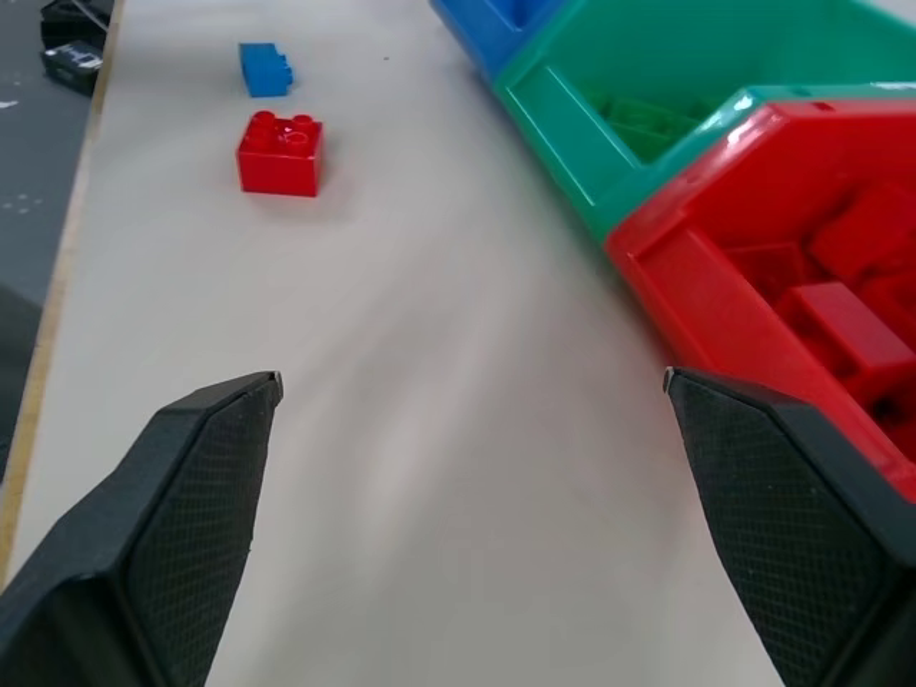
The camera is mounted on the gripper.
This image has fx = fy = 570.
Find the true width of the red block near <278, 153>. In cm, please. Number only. 3.4
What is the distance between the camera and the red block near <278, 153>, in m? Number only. 0.236
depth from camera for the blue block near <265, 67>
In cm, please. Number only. 29.1
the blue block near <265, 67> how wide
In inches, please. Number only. 1.0
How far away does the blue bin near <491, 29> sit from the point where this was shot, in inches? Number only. 11.1
